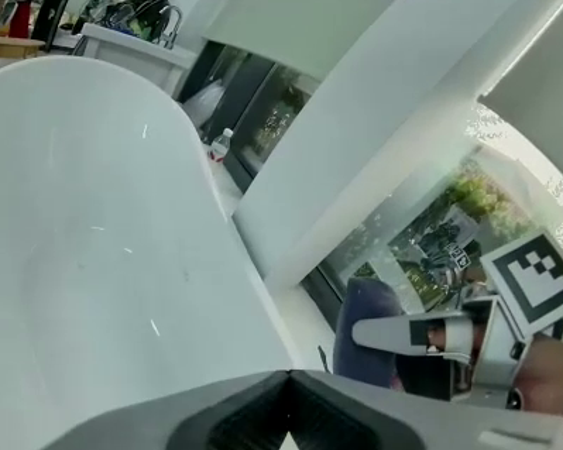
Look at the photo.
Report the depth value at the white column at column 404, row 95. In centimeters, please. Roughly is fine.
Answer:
31 centimeters
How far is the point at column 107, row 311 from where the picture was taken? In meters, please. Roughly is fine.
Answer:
0.54 meters
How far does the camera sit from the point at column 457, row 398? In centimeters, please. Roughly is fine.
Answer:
9 centimeters
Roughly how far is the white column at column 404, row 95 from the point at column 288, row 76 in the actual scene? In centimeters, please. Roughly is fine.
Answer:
89 centimeters
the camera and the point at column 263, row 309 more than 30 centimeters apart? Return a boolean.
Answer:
True
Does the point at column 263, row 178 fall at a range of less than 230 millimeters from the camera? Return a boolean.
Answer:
False
